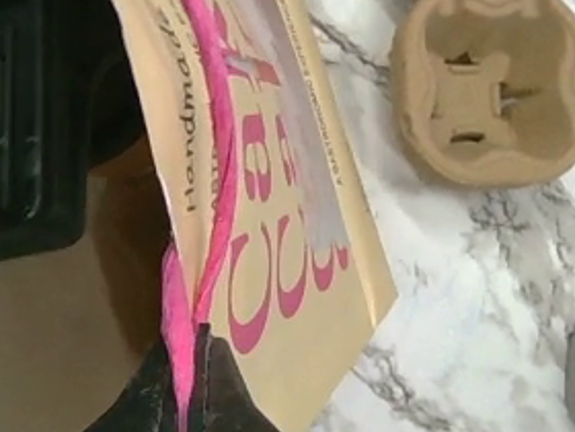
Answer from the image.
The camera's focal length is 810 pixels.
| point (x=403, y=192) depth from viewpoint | 47.9cm |
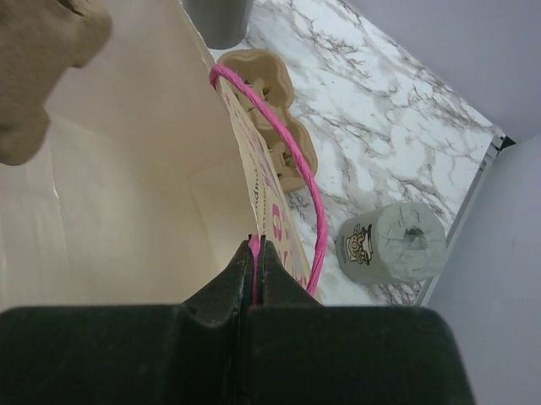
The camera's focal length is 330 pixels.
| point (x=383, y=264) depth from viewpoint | 39.9cm |
